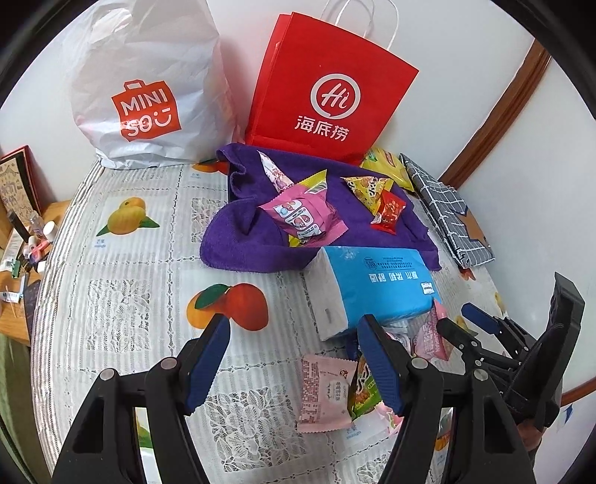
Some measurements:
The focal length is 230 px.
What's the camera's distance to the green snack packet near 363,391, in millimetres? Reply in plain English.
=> The green snack packet near 363,391 sits about 169 mm away.
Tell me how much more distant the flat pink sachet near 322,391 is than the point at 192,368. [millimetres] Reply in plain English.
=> Looks like 112 mm.
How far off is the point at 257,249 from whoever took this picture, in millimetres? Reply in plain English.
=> Looks like 226 mm.
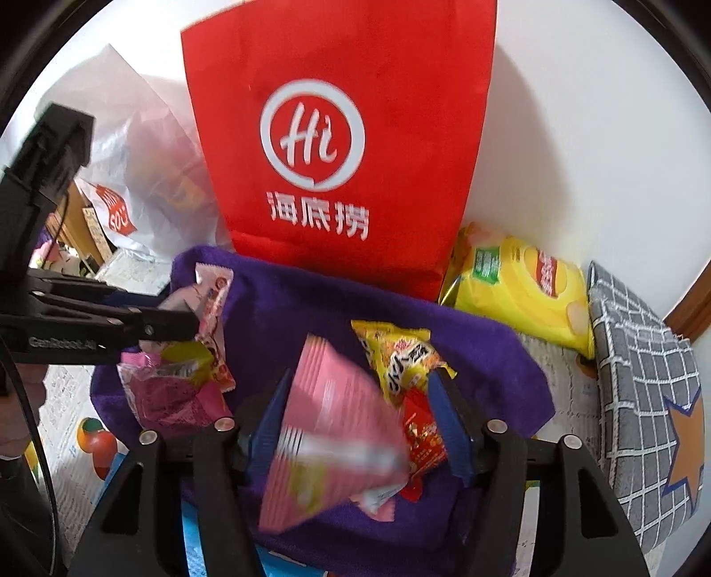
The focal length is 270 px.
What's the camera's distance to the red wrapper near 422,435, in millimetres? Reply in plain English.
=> The red wrapper near 422,435 sits about 145 mm away.
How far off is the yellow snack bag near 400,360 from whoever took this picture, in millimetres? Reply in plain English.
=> Looks like 169 mm.
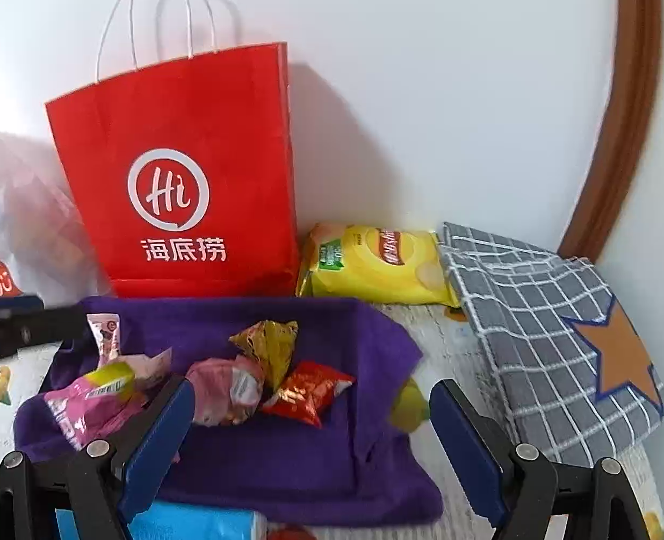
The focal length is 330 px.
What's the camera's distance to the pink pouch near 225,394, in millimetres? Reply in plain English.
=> The pink pouch near 225,394 sits about 234 mm away.
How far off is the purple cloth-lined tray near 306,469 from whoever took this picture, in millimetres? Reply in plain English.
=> Looks like 224 mm.
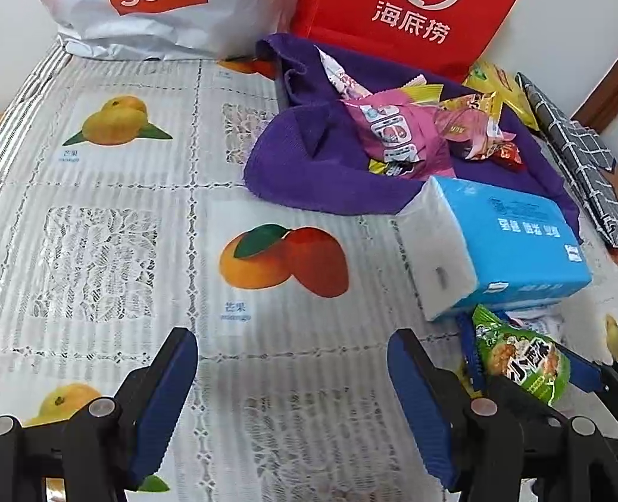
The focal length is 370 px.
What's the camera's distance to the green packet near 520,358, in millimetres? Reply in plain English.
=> The green packet near 520,358 sits about 177 mm away.
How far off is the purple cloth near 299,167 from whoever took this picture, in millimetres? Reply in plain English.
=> Looks like 232 mm.
